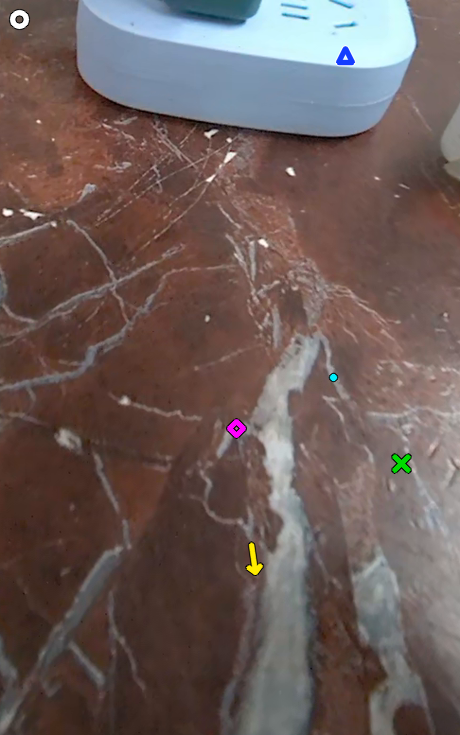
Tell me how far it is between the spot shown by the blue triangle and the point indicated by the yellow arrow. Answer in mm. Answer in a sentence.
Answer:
The direct distance between the spot shown by the blue triangle and the point indicated by the yellow arrow works out to 134 millimeters.
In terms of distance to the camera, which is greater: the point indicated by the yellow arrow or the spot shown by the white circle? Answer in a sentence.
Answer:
Measured from the camera, the farther of the point indicated by the yellow arrow and the spot shown by the white circle is the spot shown by the white circle.
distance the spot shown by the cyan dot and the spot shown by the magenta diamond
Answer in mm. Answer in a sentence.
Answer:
The spot shown by the cyan dot and the spot shown by the magenta diamond sit about 25 millimeters from each other.
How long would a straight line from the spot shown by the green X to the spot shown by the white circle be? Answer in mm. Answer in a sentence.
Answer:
The distance separating the spot shown by the green X and the spot shown by the white circle is roughly 180 millimeters.
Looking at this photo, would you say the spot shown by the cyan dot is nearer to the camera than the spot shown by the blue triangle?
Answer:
Yes.
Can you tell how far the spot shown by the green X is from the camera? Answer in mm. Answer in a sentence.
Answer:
The spot shown by the green X sits 142 millimeters from the camera.
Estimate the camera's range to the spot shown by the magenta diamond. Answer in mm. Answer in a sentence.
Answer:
The estimated depth of the spot shown by the magenta diamond from the camera is 138 millimeters.
